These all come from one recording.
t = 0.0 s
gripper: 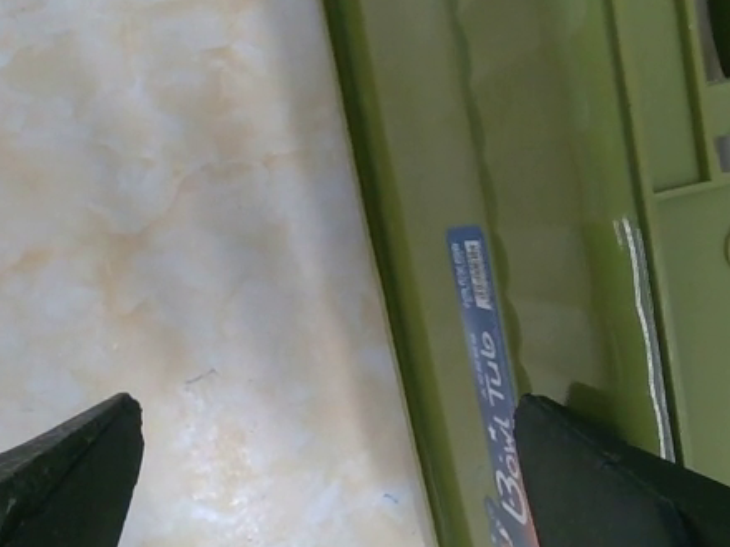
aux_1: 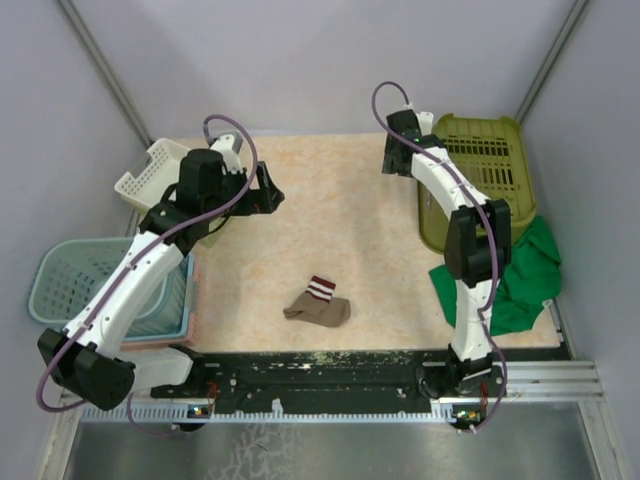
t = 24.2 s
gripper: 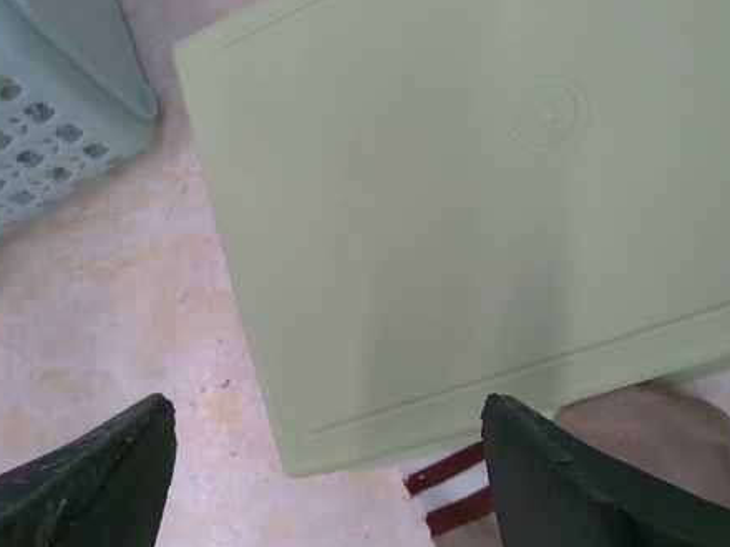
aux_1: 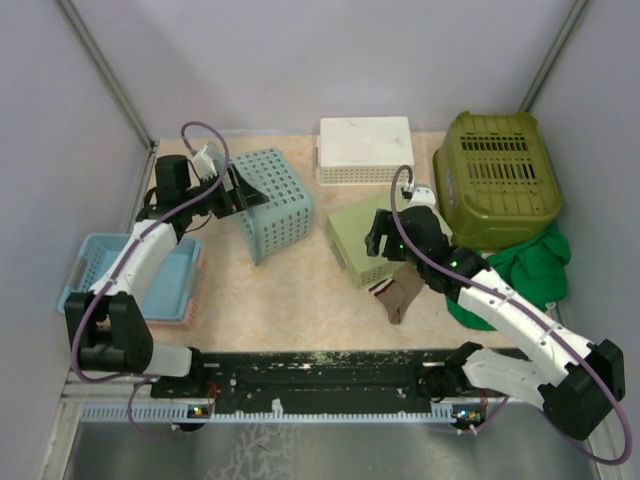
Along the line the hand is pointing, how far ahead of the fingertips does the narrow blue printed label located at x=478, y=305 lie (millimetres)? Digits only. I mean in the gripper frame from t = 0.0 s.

34

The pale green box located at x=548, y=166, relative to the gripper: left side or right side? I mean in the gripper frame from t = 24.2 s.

right

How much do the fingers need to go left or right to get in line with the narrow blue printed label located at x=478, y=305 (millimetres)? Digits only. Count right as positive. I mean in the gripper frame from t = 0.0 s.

39

